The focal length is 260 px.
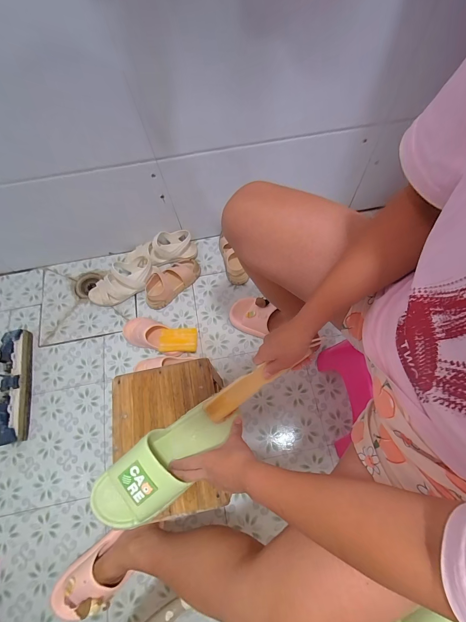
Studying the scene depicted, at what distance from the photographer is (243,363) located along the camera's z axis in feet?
2.556

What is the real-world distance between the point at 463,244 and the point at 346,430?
0.613 metres

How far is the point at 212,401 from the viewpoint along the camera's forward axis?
439mm

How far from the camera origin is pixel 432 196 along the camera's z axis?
9.96 inches

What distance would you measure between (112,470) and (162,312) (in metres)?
0.546

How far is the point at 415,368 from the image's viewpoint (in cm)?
25.3

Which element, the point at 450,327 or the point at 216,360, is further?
the point at 216,360

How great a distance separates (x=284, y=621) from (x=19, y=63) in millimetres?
1033

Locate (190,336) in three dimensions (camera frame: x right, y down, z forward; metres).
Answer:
(-0.122, 0.088, 0.777)

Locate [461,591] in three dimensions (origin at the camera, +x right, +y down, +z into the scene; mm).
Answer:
(154, 189, 139)

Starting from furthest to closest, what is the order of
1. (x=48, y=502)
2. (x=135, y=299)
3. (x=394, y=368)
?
(x=135, y=299)
(x=48, y=502)
(x=394, y=368)

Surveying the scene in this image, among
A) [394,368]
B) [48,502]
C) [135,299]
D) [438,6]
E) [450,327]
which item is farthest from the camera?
[135,299]

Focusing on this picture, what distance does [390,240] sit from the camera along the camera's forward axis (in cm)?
31.0

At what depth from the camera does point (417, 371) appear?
9.88 inches

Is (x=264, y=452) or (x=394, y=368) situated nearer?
(x=394, y=368)

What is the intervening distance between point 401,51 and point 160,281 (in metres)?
0.797

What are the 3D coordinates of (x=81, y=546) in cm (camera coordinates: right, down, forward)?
(-37.6, 59.5, 60.2)

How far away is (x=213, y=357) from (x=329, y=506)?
58.5 cm

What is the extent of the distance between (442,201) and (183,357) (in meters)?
0.687

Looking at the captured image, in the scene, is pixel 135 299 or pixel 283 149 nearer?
pixel 283 149

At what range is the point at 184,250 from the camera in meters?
0.953

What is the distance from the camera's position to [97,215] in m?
0.891

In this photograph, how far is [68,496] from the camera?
2.158 ft
